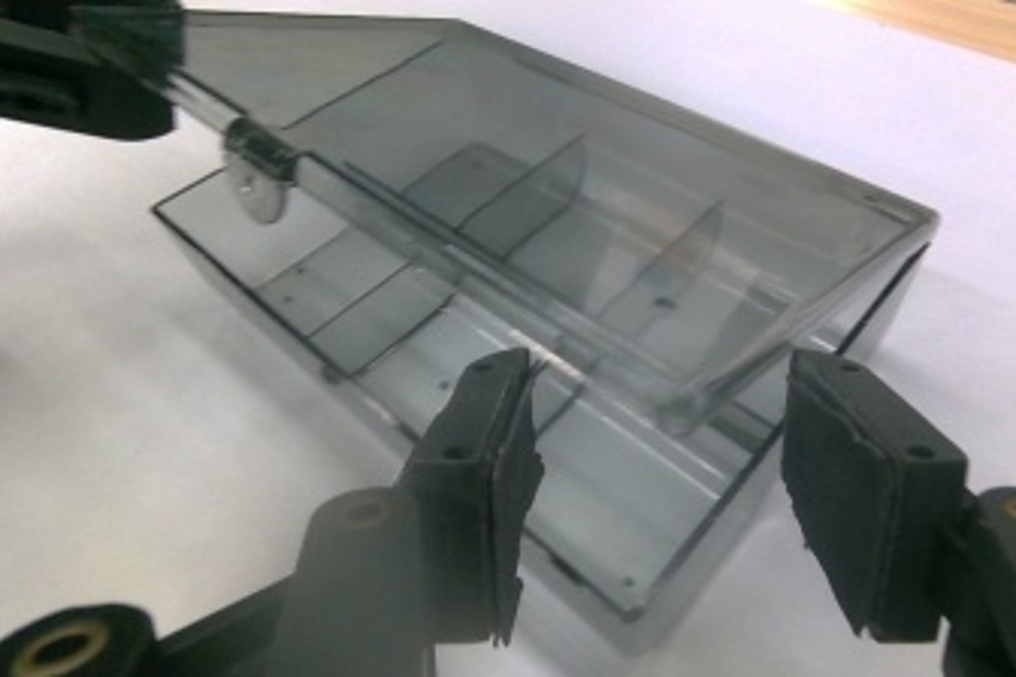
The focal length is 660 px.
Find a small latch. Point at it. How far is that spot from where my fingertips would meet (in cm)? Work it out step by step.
Where the fingertips would meet: at (655, 400), depth: about 11.2 cm
Small latch: at (258, 158), depth: about 13.8 cm
Ahead = object depth - fingertip depth = 13.8 - 11.2 = 2.6 cm
Right of the fingertips: about -8.2 cm
Down from the fingertips: about -4.9 cm
Straight-line distance = sqrt(ahead^2 + right^2 + down^2) = sqrt(2.6^2 + (-8.2)^2 + (-4.9)^2) = 9.9 cm
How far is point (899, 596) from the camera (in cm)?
7.1
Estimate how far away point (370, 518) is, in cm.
6.8
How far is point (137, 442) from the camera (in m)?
0.194
